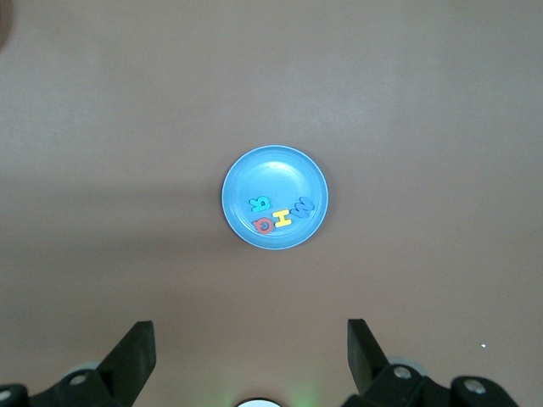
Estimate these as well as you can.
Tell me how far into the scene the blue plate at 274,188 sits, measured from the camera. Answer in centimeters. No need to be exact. 63 cm
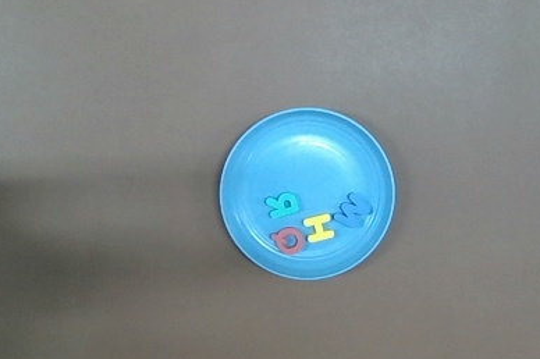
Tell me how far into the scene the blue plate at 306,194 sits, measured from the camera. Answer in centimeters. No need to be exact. 63 cm
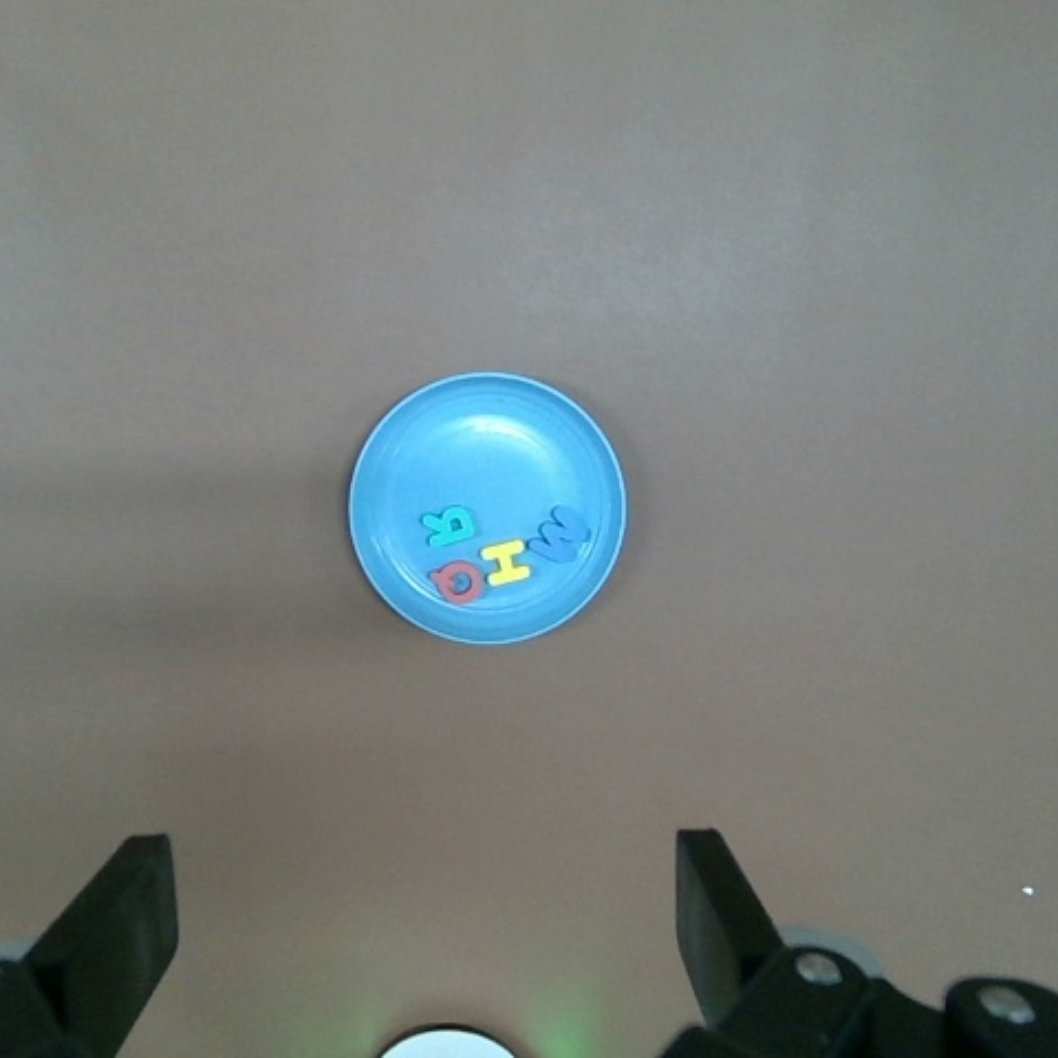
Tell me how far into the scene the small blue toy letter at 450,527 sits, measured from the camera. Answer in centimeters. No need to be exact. 63 cm
